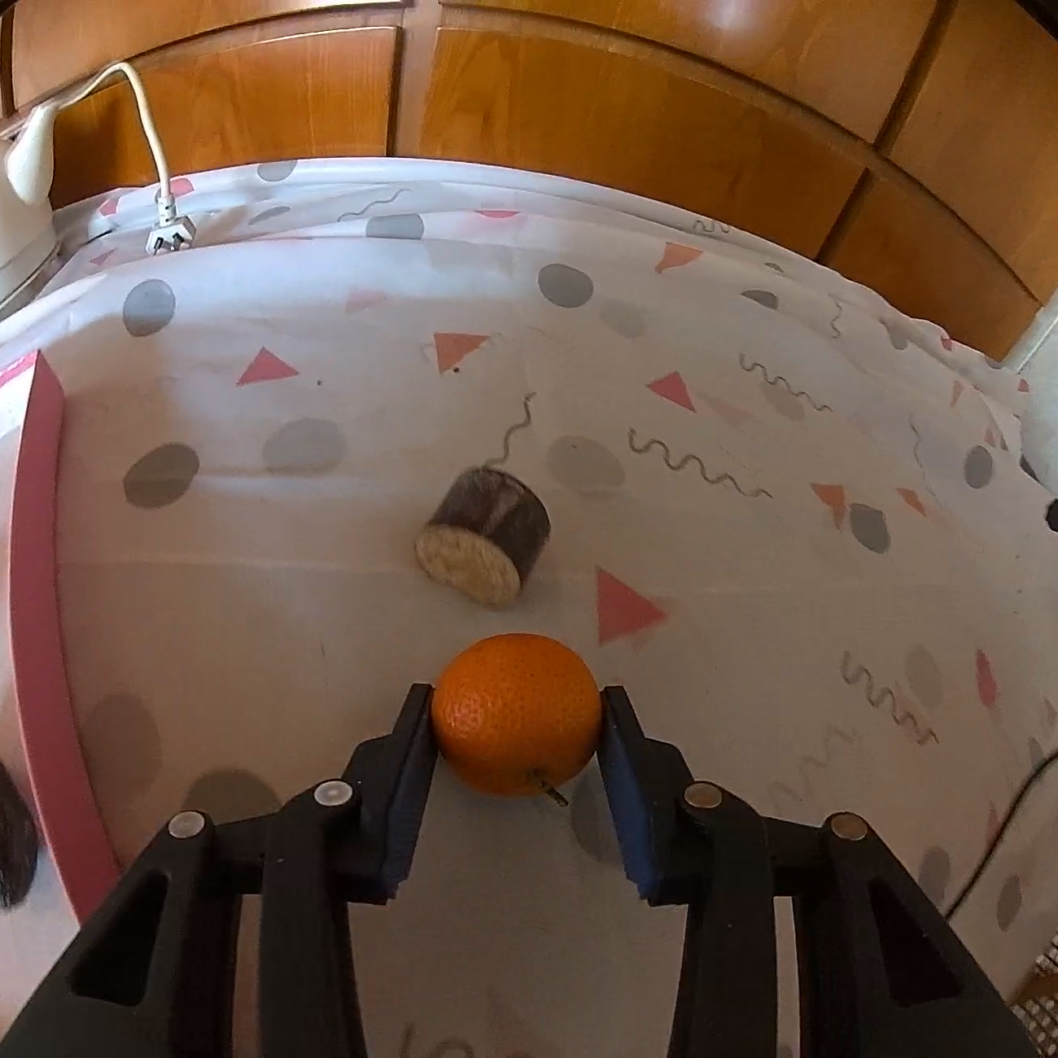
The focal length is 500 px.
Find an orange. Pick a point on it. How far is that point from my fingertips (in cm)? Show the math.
Where the fingertips would meet: at (514, 698), depth ~ 13.1 cm
Orange: at (517, 703), depth ~ 9.4 cm
Forward = object depth - fingertip depth = 9.4 - 13.1 = -3.7 cm
Right of the fingertips ~ 0.1 cm
Down from the fingertips ~ -0.9 cm
Distance = sqrt(forward**2 + right**2 + down**2) = sqrt((-3.7)**2 + 0.1**2 + (-0.9)**2) = 3.8 cm
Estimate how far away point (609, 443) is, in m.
0.20
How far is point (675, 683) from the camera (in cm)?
14.7
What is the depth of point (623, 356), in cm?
22.9
